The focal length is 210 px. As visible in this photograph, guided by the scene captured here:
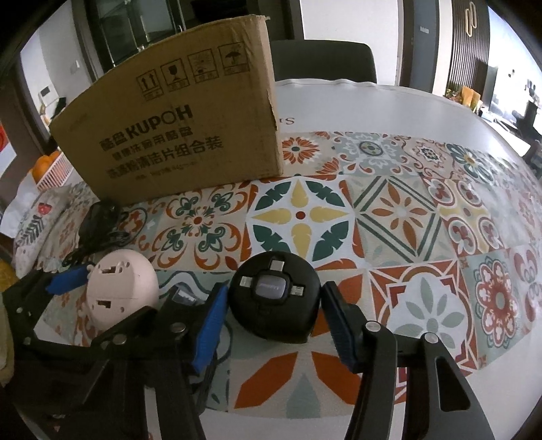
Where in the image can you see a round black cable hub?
(275, 302)

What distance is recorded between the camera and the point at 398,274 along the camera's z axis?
0.130 meters

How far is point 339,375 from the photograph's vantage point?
0.099m

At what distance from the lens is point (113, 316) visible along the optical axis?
99mm

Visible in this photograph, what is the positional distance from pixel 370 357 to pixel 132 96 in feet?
0.703

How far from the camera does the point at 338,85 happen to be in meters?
0.377

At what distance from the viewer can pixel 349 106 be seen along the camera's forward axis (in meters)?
0.295

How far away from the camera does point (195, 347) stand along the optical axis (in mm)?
68

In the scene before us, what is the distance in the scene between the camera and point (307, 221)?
166mm

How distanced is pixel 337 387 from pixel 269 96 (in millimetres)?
198

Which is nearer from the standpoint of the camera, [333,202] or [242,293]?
[242,293]

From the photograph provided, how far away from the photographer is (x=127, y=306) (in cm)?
10.3

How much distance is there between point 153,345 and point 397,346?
0.099m

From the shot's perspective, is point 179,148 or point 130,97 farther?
point 179,148

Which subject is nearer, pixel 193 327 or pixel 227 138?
pixel 193 327

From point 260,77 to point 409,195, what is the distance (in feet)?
0.544

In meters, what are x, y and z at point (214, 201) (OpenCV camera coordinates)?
(-0.057, -0.030, 0.193)

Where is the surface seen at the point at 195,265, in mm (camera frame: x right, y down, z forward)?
(-61, 26, 155)
